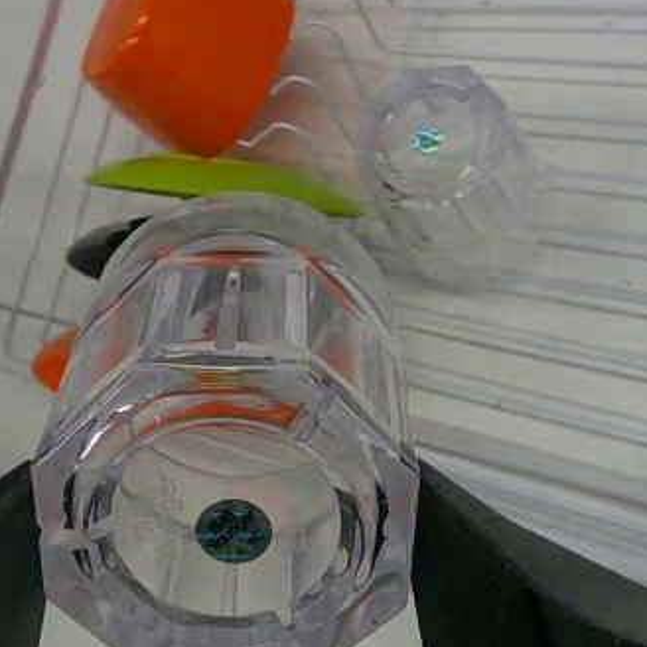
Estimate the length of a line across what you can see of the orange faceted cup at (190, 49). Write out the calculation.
Physical span ≈ 10.4 cm
Opposite edges: (104, 11), (272, 85)
Span in the image = √((272 − 104)² + (85 − 11)²) = 184 px
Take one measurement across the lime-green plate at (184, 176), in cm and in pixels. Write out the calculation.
Physical span ≈ 12.1 cm
Opposite edges: (103, 165), (346, 195)
Span in the image = √((346 − 103)² + (195 − 165)²) = 245 px
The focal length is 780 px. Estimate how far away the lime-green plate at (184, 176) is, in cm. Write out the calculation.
Depth = focal length × physical span / span in the image = 780 × 12.1 / 245 = 38.5 cm
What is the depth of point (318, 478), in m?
0.121
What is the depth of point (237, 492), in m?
0.122
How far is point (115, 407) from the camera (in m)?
0.115
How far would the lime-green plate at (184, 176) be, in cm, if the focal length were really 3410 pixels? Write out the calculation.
Depth = focal length × physical span / span in the image = 3410 × 12.1 / 245 = 168.4 cm
